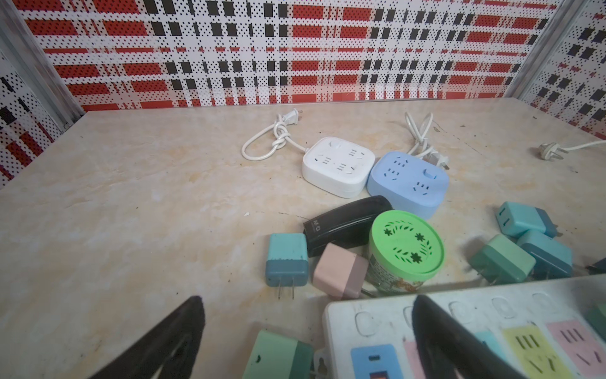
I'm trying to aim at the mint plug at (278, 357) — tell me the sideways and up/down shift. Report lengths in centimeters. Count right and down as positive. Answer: -2.0, 8.6
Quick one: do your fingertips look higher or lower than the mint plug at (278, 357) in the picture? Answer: higher
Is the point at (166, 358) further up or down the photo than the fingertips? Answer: down
